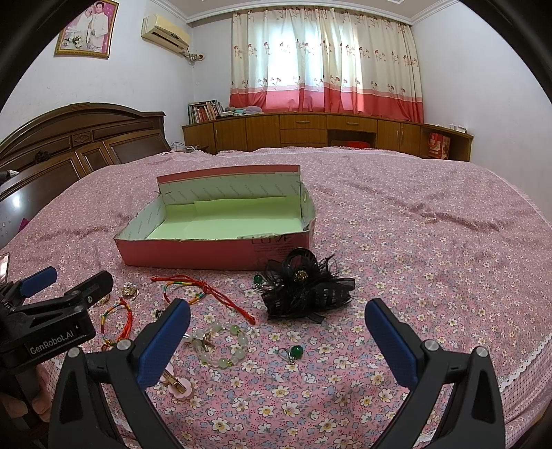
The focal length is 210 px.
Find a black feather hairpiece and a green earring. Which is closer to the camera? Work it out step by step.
Black feather hairpiece: at (307, 287), depth ≈ 16.9 cm
Green earring: at (295, 352), depth ≈ 14.4 cm
Compare the depths: 14.4 < 16.9
Answer: green earring
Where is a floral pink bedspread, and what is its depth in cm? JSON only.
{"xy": [431, 242], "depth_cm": 24.6}
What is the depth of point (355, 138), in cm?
212.0
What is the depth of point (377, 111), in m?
2.132
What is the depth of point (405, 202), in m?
0.363
